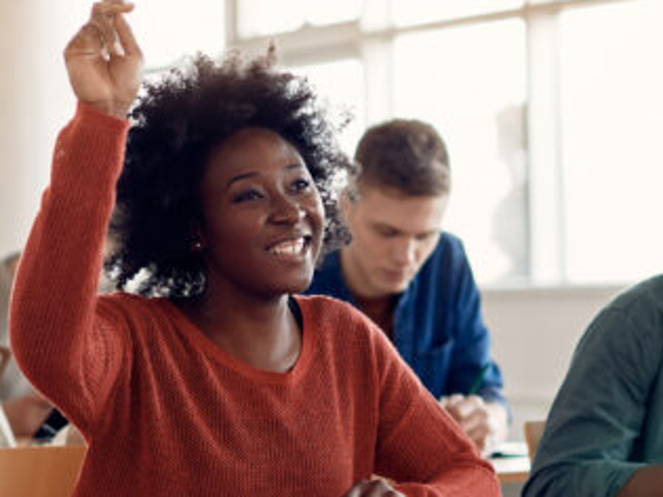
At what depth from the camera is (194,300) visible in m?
2.54

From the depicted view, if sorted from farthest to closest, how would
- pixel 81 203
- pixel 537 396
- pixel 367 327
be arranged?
pixel 537 396 → pixel 367 327 → pixel 81 203

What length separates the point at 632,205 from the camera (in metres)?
7.13

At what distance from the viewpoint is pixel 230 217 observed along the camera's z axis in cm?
247

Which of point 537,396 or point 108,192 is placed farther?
point 537,396

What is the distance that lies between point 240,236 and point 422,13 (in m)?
5.39

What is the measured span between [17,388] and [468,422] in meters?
1.22

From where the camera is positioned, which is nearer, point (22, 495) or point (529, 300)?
point (22, 495)

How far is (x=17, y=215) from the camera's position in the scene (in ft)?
27.1

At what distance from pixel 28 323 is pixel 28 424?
2020 mm

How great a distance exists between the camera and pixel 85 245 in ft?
7.24

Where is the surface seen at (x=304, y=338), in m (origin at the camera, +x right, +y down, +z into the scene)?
(-0.04, 0.12, 2.54)

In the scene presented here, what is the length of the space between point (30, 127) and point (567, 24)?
2.49 m

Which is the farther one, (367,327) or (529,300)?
(529,300)

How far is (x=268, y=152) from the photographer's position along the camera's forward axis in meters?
2.51

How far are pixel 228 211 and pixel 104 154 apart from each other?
0.29m

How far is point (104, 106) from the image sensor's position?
7.38 ft

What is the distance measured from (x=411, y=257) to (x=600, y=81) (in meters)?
3.40

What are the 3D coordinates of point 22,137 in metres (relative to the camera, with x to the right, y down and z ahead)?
(-1.39, -0.50, 8.24)

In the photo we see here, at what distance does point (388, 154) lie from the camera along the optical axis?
3923 mm

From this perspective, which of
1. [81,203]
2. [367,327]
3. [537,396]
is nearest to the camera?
[81,203]

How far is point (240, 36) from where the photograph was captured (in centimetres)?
843

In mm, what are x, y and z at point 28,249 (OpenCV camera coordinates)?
(-366, 1, 2216)
